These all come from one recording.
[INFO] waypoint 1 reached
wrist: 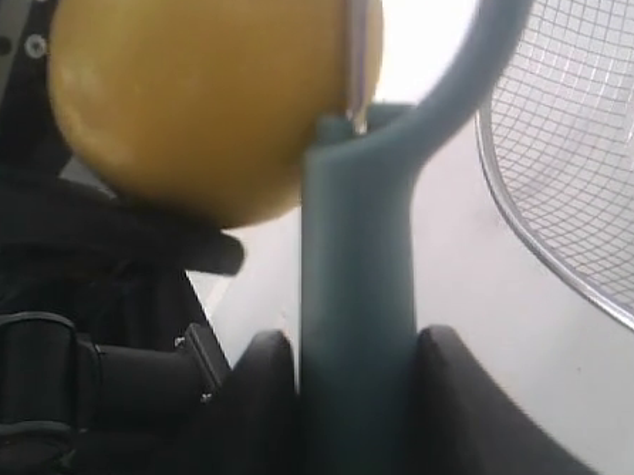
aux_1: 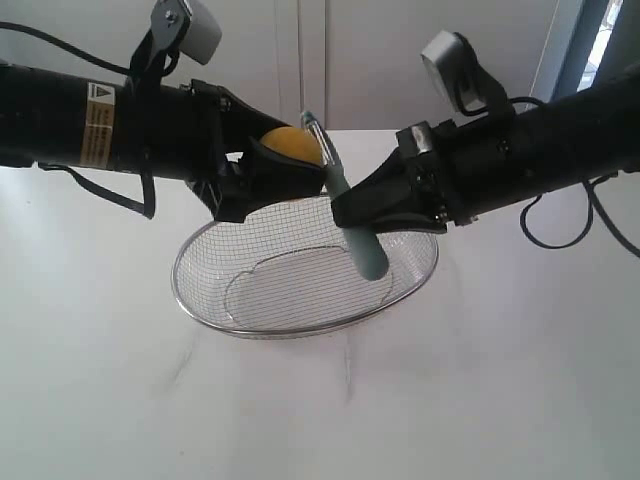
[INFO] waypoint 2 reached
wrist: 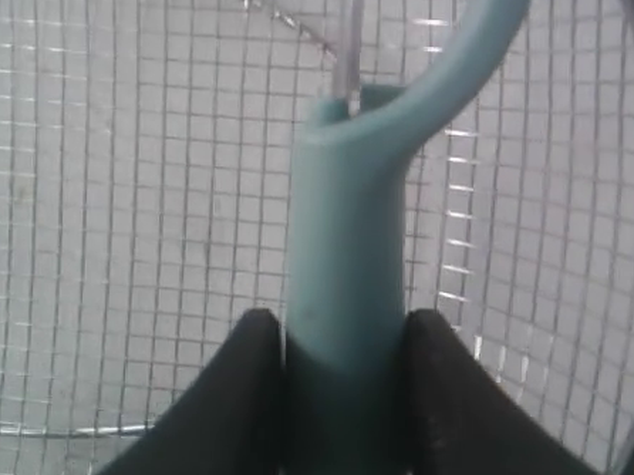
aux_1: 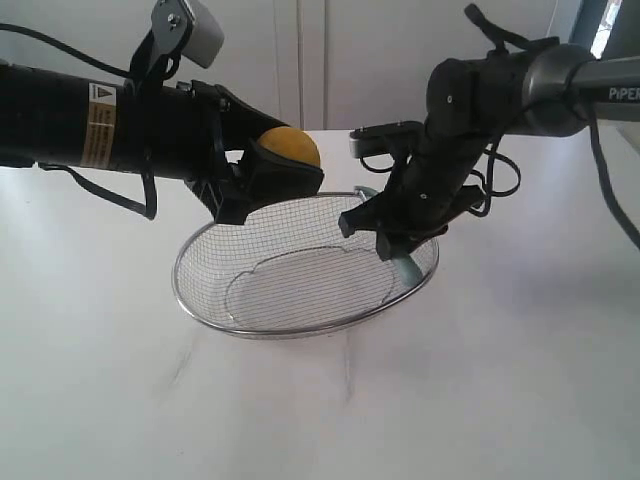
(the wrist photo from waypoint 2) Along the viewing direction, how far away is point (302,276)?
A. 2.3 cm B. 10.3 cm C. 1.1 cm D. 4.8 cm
B.
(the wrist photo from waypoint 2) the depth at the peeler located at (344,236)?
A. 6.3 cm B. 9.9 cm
B.
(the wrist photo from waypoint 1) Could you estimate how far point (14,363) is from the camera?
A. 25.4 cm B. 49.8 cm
B.
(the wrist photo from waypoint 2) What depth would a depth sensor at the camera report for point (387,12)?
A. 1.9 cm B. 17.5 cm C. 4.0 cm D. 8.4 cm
B.
